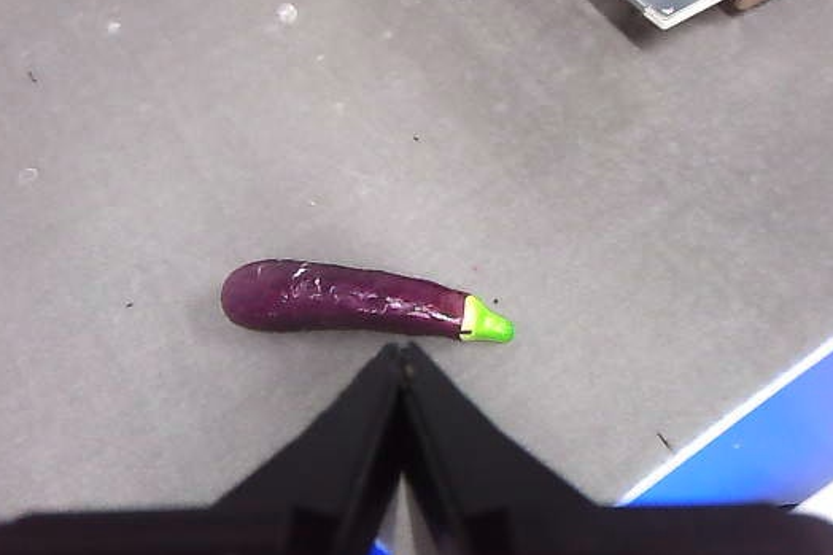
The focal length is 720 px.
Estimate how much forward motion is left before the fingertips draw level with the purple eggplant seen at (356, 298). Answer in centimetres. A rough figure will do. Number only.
25
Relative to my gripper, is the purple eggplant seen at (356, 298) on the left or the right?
left
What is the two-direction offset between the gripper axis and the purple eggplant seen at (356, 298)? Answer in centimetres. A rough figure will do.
left by 2, down by 11
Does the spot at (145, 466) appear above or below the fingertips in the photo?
below
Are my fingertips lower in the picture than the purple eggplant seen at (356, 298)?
yes
